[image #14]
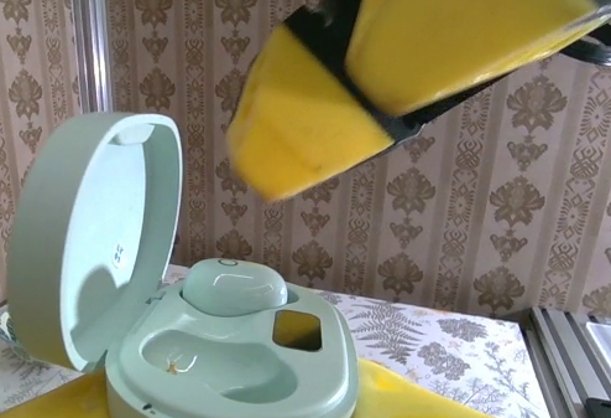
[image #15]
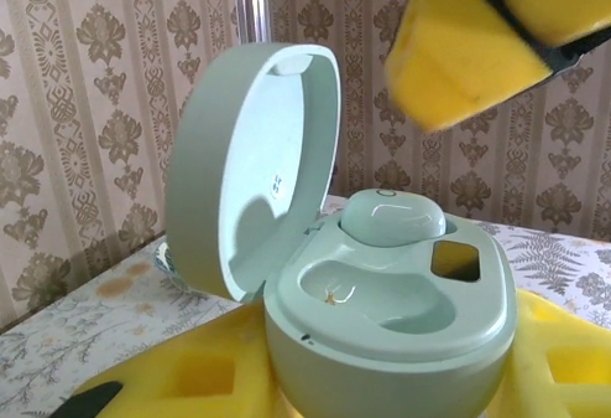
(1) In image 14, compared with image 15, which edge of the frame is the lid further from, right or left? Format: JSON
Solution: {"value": "right"}
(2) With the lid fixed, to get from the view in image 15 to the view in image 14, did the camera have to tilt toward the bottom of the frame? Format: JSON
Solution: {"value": "no"}
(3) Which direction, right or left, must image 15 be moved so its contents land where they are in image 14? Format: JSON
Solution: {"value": "left"}
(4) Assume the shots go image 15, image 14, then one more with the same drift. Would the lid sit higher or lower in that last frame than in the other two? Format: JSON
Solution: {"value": "lower"}
